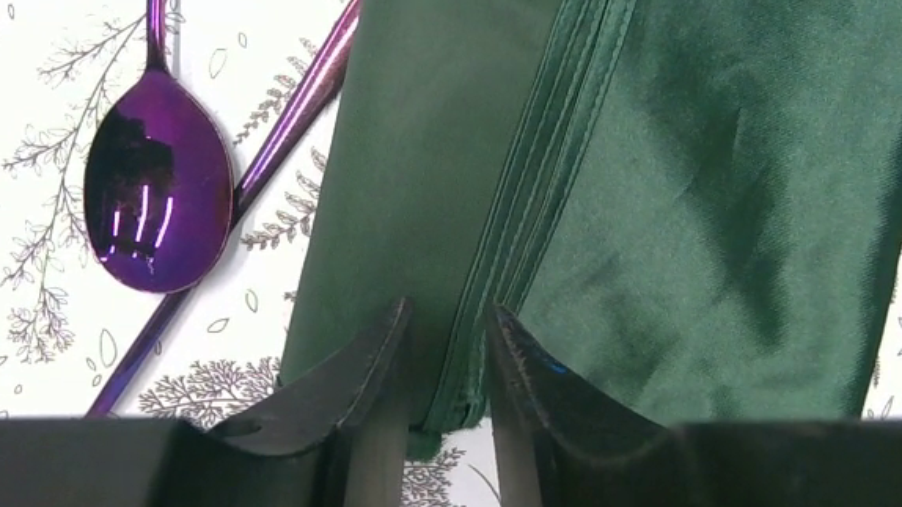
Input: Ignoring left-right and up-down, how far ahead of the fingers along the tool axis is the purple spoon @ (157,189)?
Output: 28 mm
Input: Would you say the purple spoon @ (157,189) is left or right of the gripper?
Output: left
